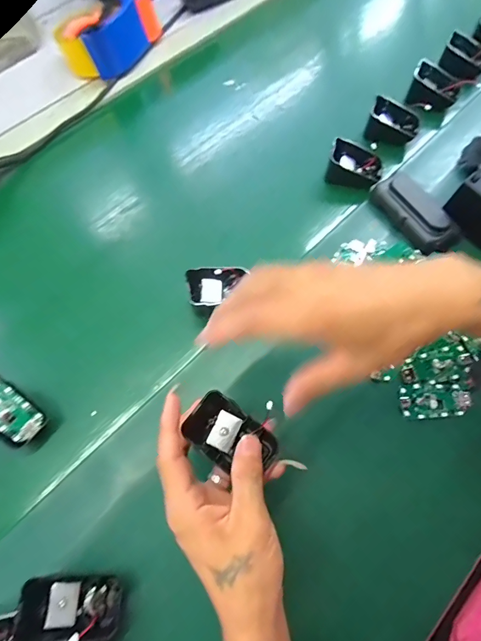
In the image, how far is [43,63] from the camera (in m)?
0.640

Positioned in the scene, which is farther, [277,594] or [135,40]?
[135,40]

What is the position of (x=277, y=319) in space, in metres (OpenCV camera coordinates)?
(0.023, 0.000, 0.226)

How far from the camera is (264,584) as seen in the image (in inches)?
8.71

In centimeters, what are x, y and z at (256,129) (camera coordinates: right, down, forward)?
(2.3, -26.8, 52.1)

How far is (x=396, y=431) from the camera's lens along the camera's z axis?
0.340m

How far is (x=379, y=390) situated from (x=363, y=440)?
0.051 m

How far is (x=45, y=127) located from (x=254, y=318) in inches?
19.31

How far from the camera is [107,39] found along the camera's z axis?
21.75 inches

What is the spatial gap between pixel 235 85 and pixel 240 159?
0.120 meters

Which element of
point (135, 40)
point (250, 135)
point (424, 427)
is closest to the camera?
point (424, 427)

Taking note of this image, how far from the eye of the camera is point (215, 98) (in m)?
0.706

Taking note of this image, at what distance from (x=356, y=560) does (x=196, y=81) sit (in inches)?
29.89

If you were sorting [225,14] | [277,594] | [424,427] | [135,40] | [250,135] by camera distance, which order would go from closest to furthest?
[277,594] → [424,427] → [250,135] → [135,40] → [225,14]

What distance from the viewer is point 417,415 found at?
1.119ft

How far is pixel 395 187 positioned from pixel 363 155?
0.241 feet

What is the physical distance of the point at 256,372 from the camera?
36.5 centimetres

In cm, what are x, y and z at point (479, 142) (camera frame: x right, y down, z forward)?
(29.8, -22.1, 45.6)

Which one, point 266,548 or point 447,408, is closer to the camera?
point 266,548

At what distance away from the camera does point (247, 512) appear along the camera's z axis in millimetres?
235

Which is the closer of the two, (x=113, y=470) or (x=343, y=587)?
(x=343, y=587)

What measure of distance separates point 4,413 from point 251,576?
263 millimetres

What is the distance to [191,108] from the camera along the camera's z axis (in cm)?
68.2
